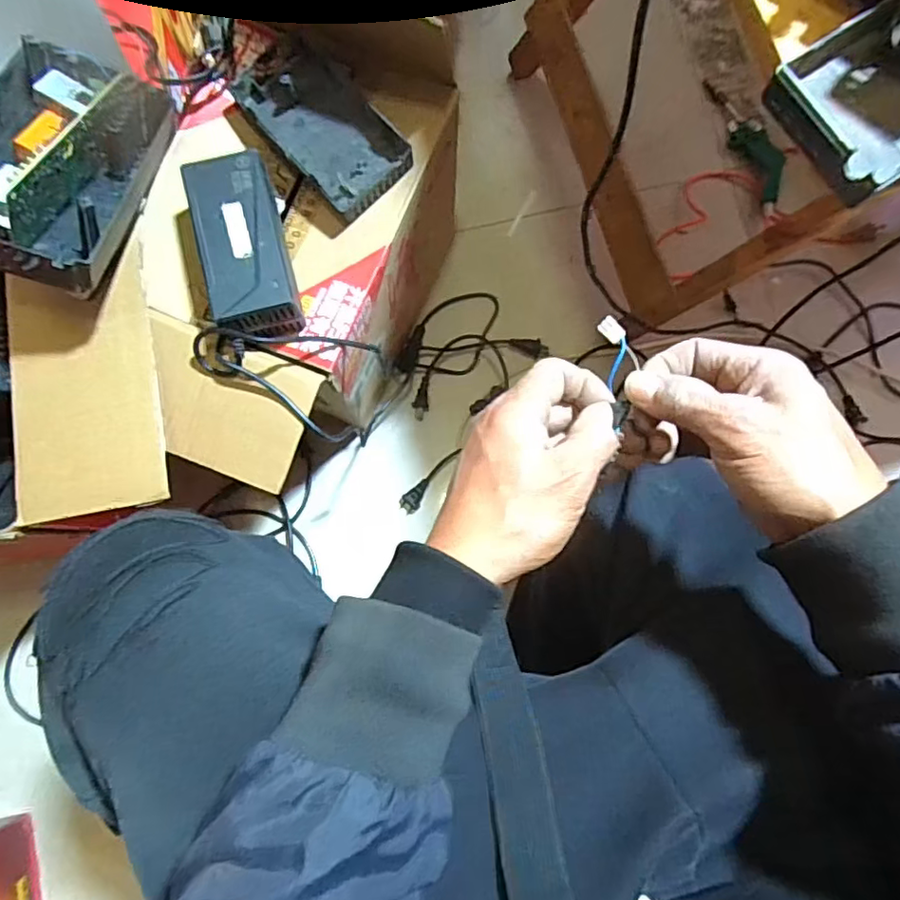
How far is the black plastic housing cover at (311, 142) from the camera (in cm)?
57.0
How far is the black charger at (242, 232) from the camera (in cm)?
53.5
